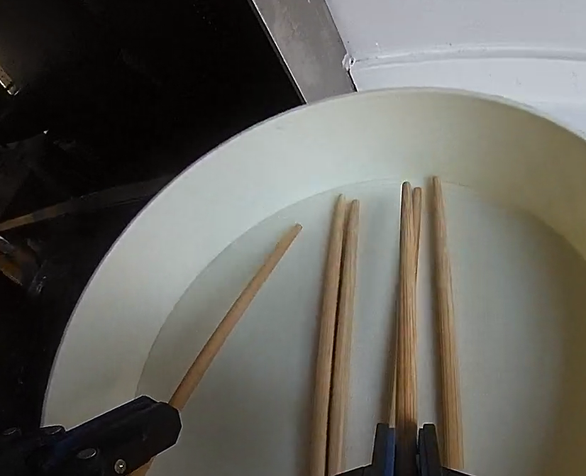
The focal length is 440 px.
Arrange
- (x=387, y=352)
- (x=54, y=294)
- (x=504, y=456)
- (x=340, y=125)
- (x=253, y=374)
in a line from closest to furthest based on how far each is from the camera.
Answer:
(x=504, y=456)
(x=387, y=352)
(x=253, y=374)
(x=340, y=125)
(x=54, y=294)

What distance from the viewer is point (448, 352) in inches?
6.43

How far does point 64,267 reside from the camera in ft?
1.233

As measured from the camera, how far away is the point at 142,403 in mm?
158

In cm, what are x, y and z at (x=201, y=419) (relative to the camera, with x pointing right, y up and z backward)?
(-5.0, -8.8, -20.5)

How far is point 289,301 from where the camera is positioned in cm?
22.3

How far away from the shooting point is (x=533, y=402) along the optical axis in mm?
138

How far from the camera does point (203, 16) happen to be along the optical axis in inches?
9.96

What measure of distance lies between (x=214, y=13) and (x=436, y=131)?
0.159 meters

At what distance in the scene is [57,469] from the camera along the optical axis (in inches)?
4.65

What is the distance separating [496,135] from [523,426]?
12.8 cm

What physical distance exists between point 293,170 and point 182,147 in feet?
0.525

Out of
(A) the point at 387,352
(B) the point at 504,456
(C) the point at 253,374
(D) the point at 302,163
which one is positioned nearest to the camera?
(B) the point at 504,456

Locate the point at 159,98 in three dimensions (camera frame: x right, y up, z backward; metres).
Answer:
(-0.111, 0.115, -0.331)

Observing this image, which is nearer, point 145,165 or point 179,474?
point 179,474

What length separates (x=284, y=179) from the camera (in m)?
0.258

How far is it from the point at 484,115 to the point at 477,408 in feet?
0.422

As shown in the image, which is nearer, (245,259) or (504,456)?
(504,456)

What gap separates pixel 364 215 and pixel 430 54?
0.514ft

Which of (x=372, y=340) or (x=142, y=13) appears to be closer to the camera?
(x=372, y=340)

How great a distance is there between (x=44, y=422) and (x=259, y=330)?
0.414 feet

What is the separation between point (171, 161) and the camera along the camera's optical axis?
396 mm

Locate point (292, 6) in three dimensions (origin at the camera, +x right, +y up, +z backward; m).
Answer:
(-0.010, 0.159, -0.270)
